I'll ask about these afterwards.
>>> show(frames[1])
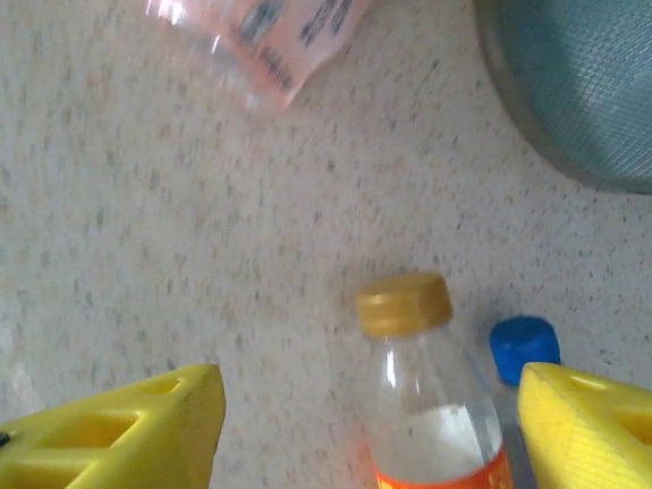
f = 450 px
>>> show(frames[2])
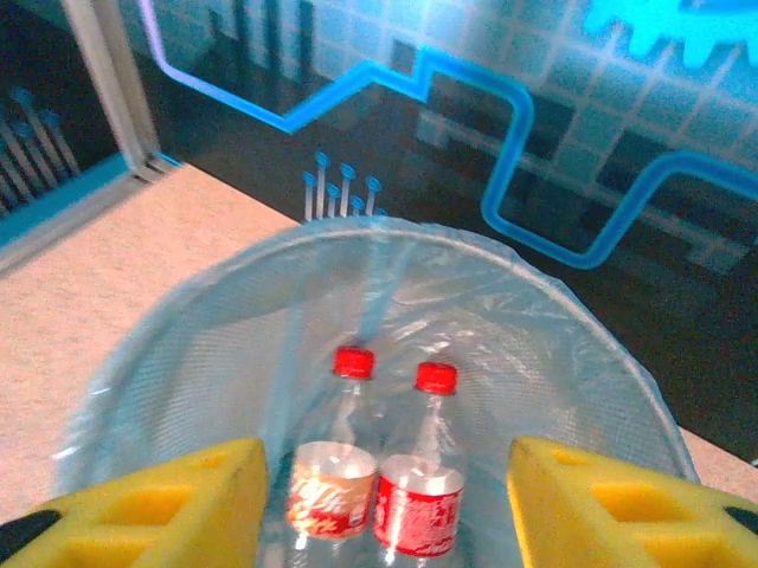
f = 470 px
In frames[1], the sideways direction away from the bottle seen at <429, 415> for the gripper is left.
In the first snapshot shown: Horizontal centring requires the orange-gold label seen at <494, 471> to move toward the left.
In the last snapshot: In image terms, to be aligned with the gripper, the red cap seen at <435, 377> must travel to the left.
